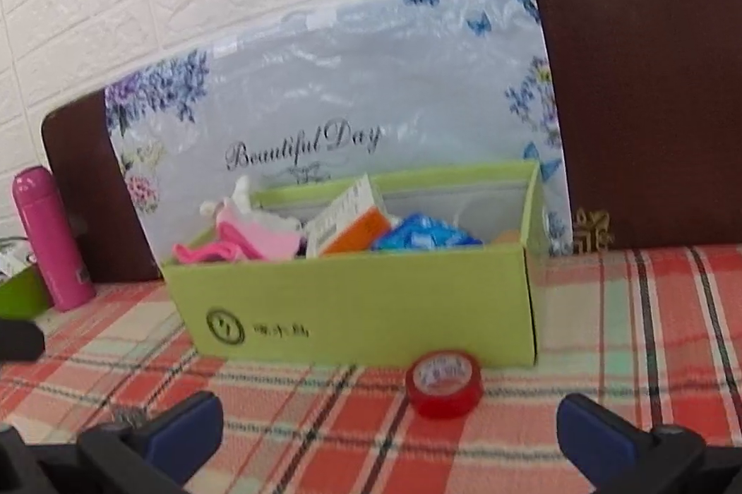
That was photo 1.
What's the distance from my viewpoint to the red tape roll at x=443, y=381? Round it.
31 cm
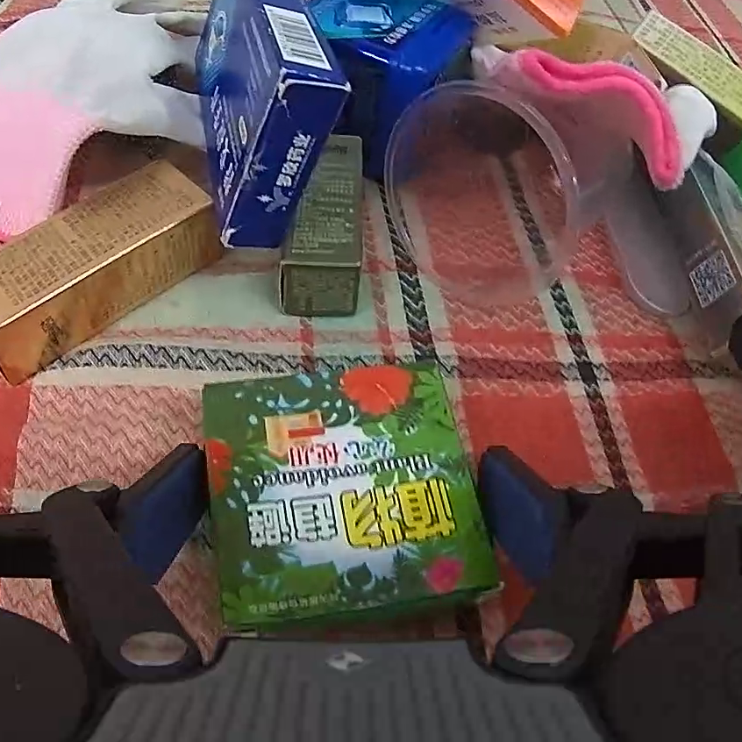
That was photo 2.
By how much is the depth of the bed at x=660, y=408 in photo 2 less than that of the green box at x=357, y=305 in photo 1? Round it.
16 cm
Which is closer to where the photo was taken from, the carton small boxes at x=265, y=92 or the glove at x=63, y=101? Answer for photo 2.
The carton small boxes
